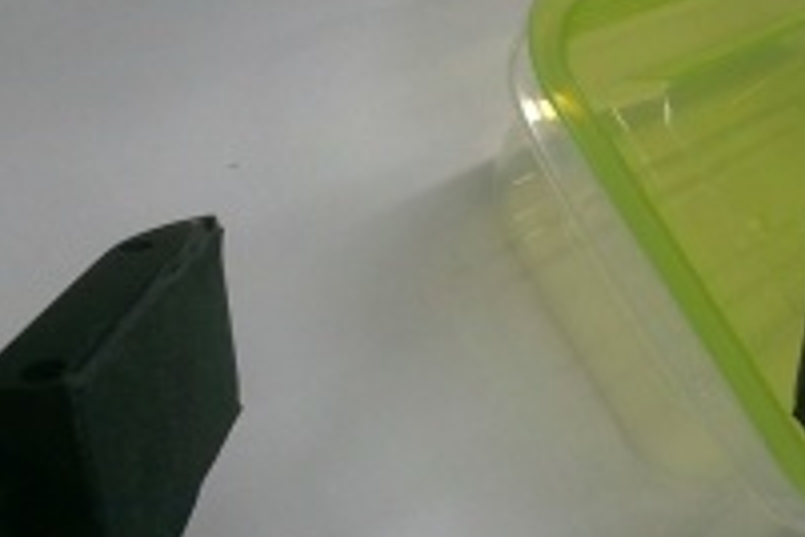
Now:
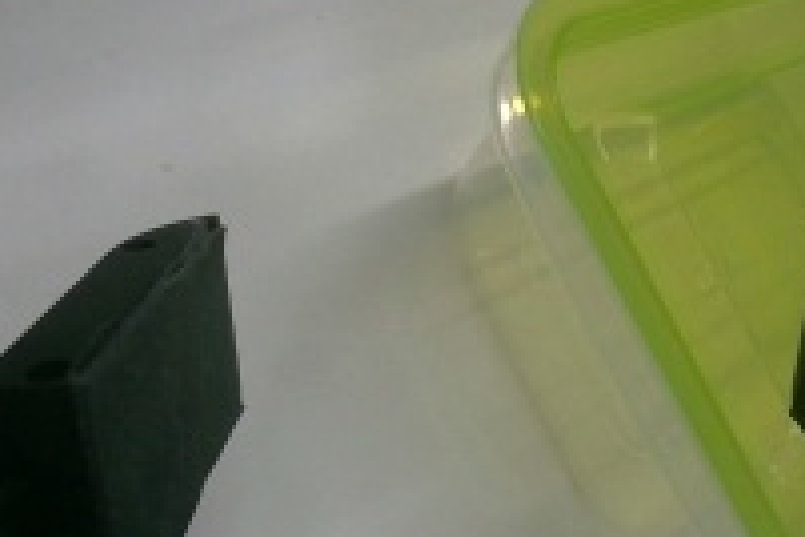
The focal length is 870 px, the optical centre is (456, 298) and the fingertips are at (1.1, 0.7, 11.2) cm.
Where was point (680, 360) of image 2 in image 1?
[714, 323]
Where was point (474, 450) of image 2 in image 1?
[524, 405]
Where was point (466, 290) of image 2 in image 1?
[511, 261]
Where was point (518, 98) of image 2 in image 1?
[534, 79]
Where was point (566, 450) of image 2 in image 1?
[614, 403]
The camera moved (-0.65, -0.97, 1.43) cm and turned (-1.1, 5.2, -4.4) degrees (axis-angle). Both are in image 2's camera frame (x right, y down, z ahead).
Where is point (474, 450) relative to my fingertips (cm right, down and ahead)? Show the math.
In image 1: (524, 405)
Lens distortion: small
Corrected for the turn = (524, 405) rotated by (1.1, -5.2, 4.4) degrees = (437, 390)
Disparity in y = 390 − 450 = -60 px
Pixels from centre = 390 − 298 = 92 px
Depth = (focal length × move down − pixels from centre × move ahead) / disparity = (870 × (-0.97) − 92 × 1.43) / (-60) = (-843.9 − 131.56) / (-60) = -975.46 / (-60) = 16.3 cm
Right of the camera = (x − centre x) × depth / focal length = (474 − 456) × 16.3 / 870 = 0.3 cm
Down from the camera = (y − centre y) × depth / focal length = (450 − 298) × 16.3 / 870 = 2.8 cm
Offset = (right, down, depth) − fingertips = (0.3, 2.8, 16.3) − (1.1, 0.7, 11.2) = (-0.8, 2.1, 5.1) cm
If I closed now, would that point be between the fingertips? no
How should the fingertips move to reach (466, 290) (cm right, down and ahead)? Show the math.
In image 1: (511, 261)
Lens distortion: small
Corrected for the turn = (511, 261) rotated by (1.1, -5.2, 4.4) degrees = (435, 246)
Disparity in y = 246 − 290 = -44 px
Pixels from centre = 246 − 298 = -52 px
Depth = (focal length × move down − pixels from centre × move ahead) / disparity = (870 × (-0.97) − (-52) × 1.43) / (-44) = (-843.9 − (-74.36)) / (-44) = -769.54 / (-44) = 17.5 cm
Right of the camera = (x − centre x) × depth / focal length = (466 − 456) × 17.5 / 870 = 0.2 cm
Down from the camera = (y − centre y) × depth / focal length = (290 − 298) × 17.5 / 870 = -0.2 cm
Offset = (right, down, depth) − fingertips = (0.2, -0.2, 17.5) − (1.1, 0.7, 11.2) = (-0.9, -0.9, 6.3) cm
If I closed now, would that point be between the fingertips? no
